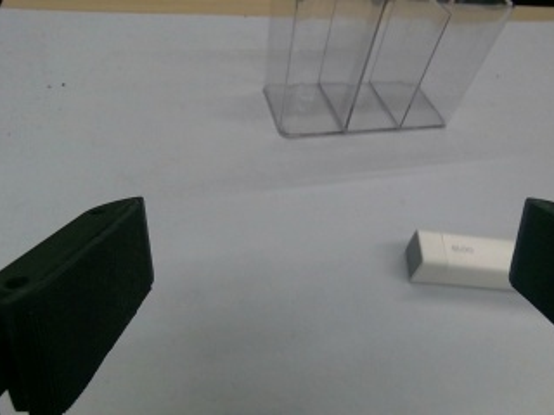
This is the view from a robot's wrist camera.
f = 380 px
> How much farther off is the organizer @ 373,70 than the block @ 457,258, in inches?
approx. 2.0 in
> From this vantage point, how far off is pixel 14,118, in inches?
approx. 9.0 in
> From the camera, how far is pixel 173,166, in inches?
approx. 8.5 in
> At what distance from the camera does pixel 281,156 appear, in inches?
approx. 9.0 in
> Estimate the camera's range to pixel 482,118. Measure in inches.
approx. 11.0 in
